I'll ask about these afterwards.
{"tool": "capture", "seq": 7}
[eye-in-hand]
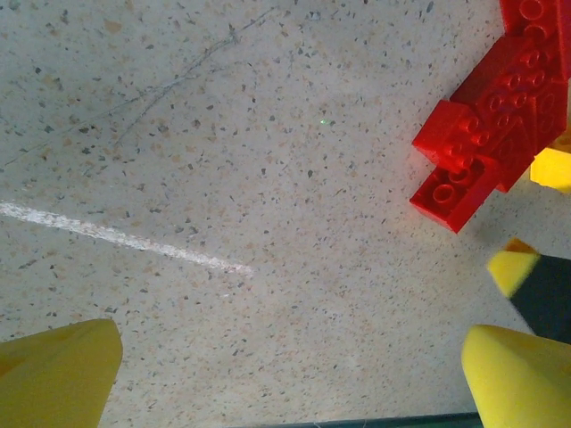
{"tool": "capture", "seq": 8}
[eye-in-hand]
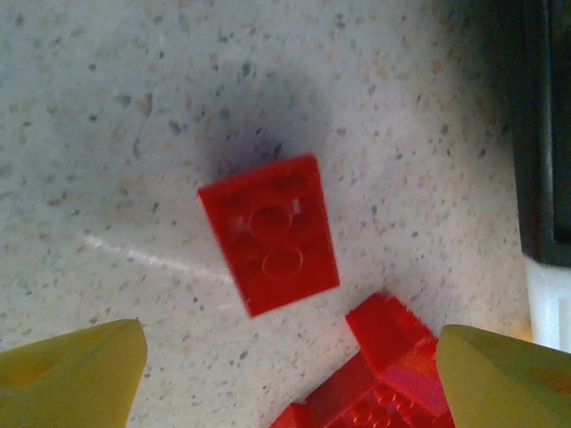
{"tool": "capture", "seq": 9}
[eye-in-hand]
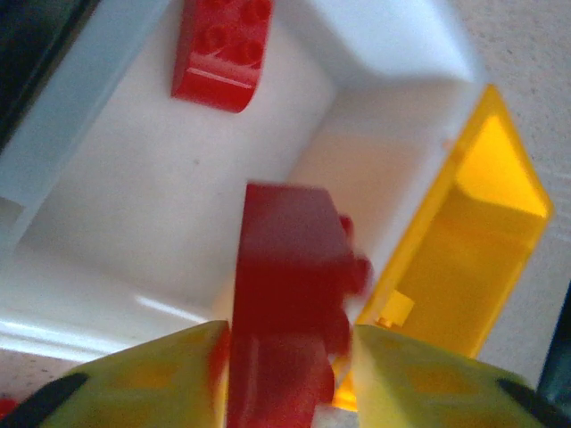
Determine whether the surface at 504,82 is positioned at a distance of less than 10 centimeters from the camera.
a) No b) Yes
a
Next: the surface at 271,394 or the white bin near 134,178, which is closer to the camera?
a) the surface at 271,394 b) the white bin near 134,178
a
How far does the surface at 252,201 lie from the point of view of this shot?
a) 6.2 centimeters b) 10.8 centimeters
b
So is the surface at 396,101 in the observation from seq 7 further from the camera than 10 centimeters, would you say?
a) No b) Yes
b
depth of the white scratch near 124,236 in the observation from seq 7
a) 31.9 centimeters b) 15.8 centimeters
b
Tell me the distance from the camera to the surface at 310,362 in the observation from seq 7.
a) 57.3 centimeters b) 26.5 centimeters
b
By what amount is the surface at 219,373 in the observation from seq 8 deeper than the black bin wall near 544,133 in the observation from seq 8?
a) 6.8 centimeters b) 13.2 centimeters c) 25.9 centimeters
a
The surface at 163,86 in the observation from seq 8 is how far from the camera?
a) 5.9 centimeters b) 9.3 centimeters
b
